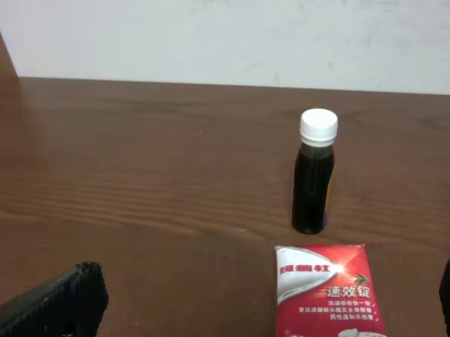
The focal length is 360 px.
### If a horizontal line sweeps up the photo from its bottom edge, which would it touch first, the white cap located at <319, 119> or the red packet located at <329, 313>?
the red packet

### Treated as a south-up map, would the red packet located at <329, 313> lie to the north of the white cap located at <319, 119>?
yes

